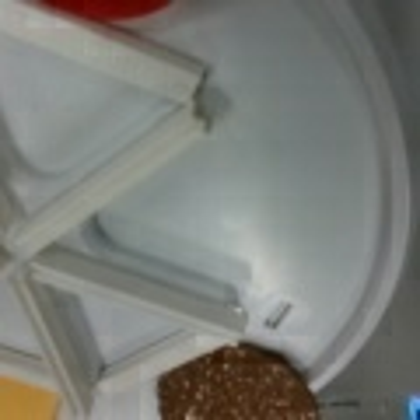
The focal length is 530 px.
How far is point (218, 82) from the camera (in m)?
0.156
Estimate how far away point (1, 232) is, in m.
0.179
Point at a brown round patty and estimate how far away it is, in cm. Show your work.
Location: (243, 383)
Edges: (159, 383), (302, 383)
Size in pixels = 302 - 159 = 143 px
Physical size: about 6.4 cm
Distance = focal length * physical size / size in pixels = 530 * 6.4 / 143 = 23.7 cm
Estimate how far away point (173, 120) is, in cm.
15.1
